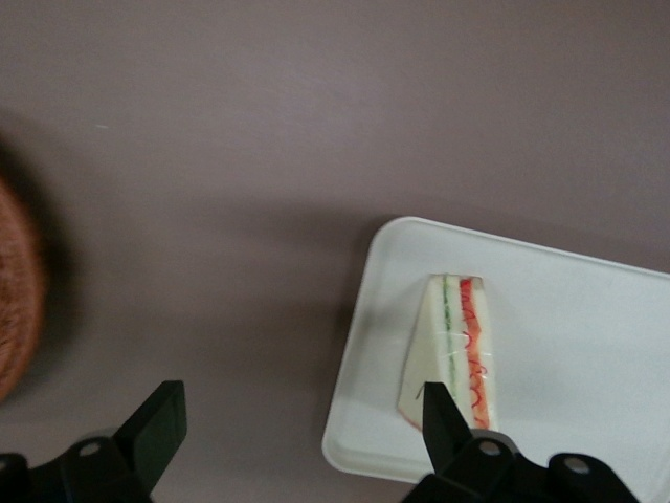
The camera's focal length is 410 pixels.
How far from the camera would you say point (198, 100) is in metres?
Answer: 0.328 m
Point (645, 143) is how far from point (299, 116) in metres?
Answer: 0.296 m
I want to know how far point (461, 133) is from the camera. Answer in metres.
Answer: 0.341 m
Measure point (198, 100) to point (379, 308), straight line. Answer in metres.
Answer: 0.236 m
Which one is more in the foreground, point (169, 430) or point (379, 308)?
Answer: Point (169, 430)
